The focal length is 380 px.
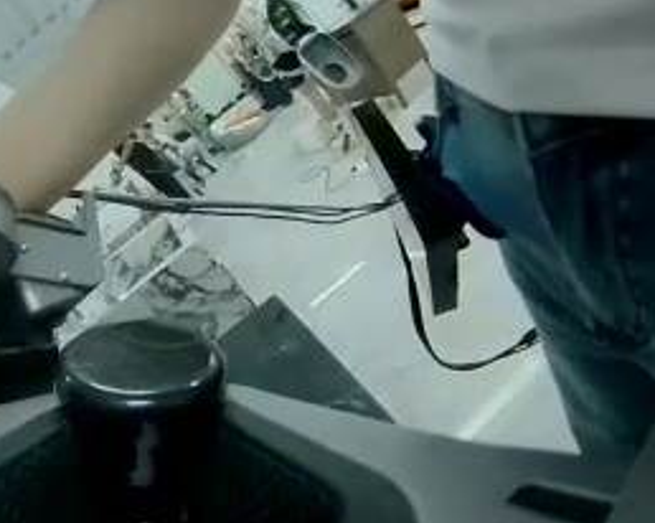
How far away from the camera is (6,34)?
2432mm

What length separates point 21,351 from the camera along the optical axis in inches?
4.72

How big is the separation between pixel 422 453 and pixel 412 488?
10 millimetres

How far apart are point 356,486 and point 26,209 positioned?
0.592ft

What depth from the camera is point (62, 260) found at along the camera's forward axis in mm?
136

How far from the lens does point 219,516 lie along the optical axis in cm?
9.5

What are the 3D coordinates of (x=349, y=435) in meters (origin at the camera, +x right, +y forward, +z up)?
(0.007, 0.090, -0.039)

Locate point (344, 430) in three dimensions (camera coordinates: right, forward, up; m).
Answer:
(0.006, 0.092, -0.039)

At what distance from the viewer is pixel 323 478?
7.5 cm

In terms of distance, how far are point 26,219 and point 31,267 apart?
2.8cm

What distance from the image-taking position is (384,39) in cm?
304.0

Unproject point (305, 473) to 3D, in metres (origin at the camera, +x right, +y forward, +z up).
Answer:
(-0.002, 0.077, -0.043)

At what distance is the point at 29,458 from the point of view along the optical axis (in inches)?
2.39

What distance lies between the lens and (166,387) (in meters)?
0.09

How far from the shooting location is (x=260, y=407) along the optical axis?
10.0 cm
